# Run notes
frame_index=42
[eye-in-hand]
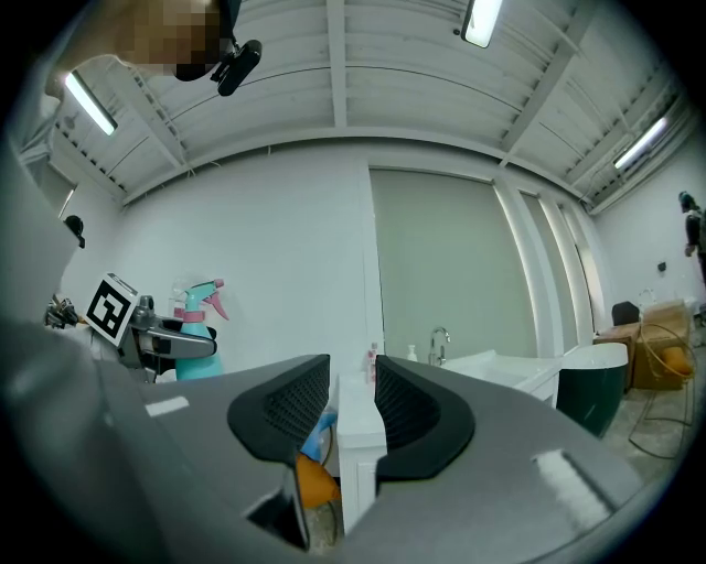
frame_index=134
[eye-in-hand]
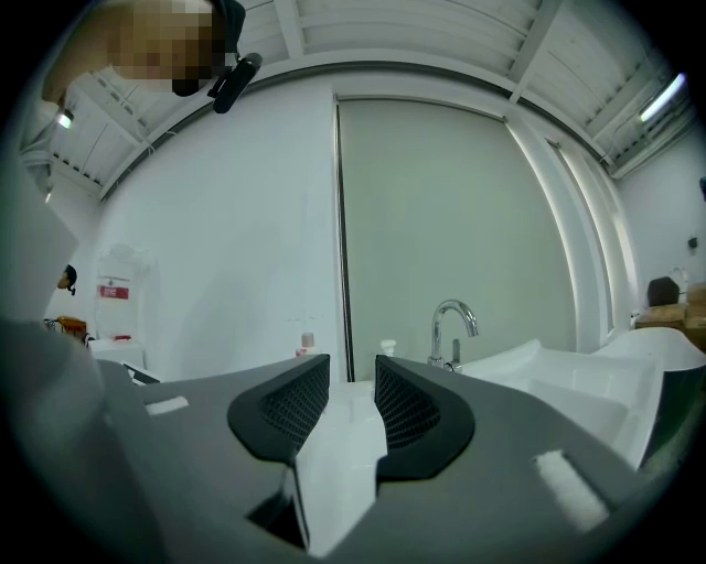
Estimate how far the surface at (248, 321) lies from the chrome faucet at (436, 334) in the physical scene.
56.0cm.

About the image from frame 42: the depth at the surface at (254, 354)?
83.9cm.

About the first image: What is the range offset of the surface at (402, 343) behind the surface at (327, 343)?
16.2cm.

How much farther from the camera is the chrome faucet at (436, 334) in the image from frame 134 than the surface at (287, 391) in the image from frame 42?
33.1cm.

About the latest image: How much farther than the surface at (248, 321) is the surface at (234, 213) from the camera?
7.4cm.

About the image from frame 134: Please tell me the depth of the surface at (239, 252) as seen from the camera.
51.8cm.

